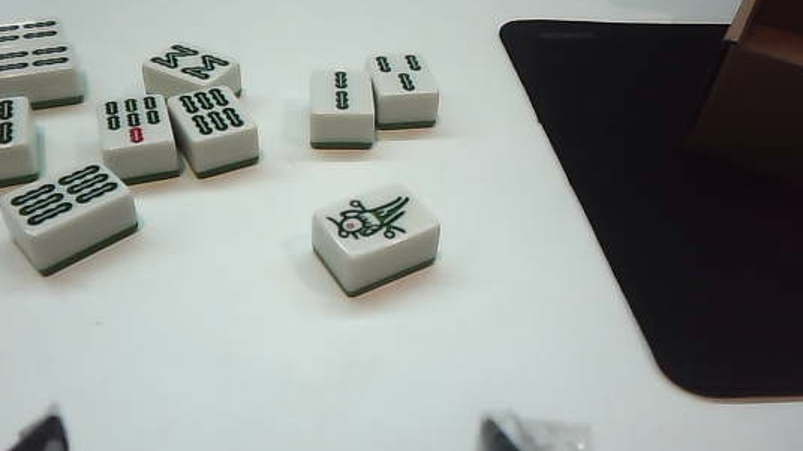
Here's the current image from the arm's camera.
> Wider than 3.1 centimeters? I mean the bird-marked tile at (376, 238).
yes
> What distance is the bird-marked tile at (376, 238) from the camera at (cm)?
26.6 centimeters
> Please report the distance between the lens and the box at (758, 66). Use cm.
31.0 centimeters
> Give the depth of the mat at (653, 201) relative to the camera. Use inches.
12.6 inches
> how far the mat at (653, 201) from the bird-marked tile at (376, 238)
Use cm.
14.3 centimeters
